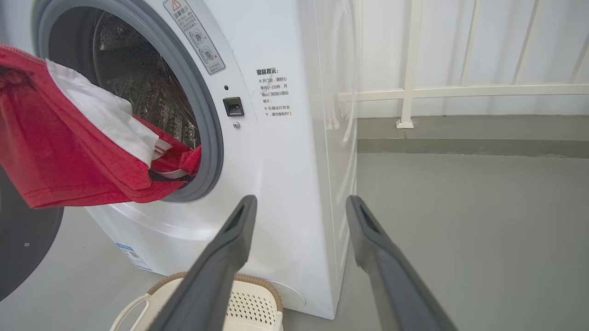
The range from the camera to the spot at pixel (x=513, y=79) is 812 mm.
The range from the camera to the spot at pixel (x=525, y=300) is 405 mm.
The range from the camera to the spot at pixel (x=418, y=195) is 696 mm.
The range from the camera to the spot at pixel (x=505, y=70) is 815 mm.
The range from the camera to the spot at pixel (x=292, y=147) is 240 mm.
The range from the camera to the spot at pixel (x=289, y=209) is 294 mm.
